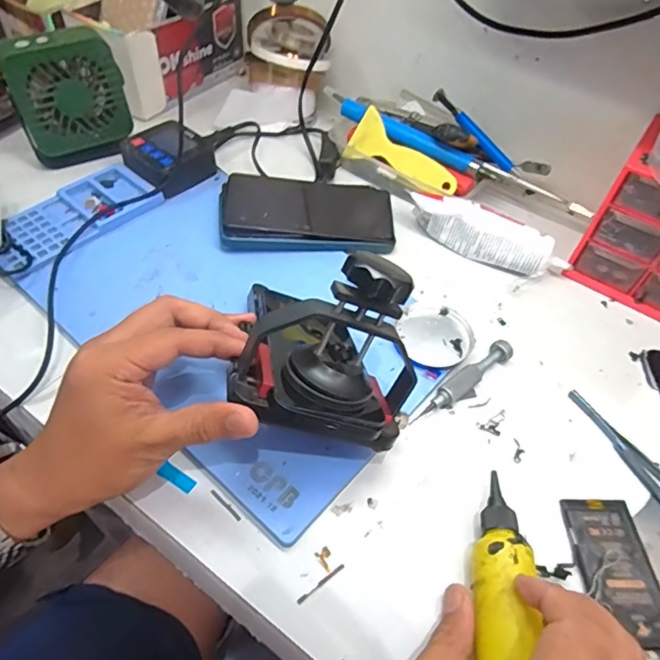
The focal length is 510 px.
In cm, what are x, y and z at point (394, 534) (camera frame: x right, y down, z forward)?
(4.1, 13.0, 32.3)

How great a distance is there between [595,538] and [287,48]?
534 millimetres

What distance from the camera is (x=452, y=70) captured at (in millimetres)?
524

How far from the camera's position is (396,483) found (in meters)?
0.35

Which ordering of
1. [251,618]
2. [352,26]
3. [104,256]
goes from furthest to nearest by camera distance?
[352,26] > [104,256] > [251,618]

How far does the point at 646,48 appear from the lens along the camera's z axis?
430 millimetres

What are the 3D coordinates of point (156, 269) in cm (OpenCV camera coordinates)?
(-14.8, -5.1, 44.0)

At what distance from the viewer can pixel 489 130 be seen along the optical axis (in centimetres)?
54.3

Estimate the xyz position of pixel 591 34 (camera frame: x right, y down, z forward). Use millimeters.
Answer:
(226, -254, 444)

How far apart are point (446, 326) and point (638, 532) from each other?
7.62 inches

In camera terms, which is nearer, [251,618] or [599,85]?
[251,618]

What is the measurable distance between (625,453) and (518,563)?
138 millimetres

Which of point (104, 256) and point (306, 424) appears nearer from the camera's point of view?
point (306, 424)

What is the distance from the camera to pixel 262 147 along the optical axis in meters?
0.56

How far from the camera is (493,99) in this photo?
0.52 m

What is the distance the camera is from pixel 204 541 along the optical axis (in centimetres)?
31.1

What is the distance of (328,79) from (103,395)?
48.4cm

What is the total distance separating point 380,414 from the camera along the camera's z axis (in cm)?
30.0

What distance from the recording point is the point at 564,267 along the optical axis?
0.47m

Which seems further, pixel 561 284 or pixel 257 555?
pixel 561 284

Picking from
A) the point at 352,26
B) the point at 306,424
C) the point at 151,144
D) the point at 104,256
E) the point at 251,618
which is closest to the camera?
the point at 306,424

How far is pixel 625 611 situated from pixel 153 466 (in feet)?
0.94

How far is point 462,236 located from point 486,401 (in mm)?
166
